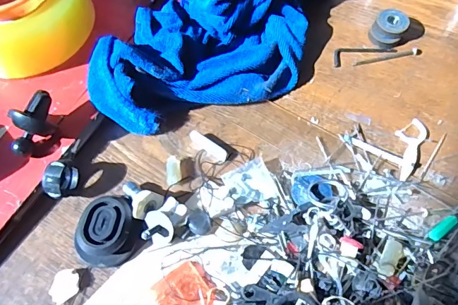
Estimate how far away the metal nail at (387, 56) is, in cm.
38.2
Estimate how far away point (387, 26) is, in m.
0.38
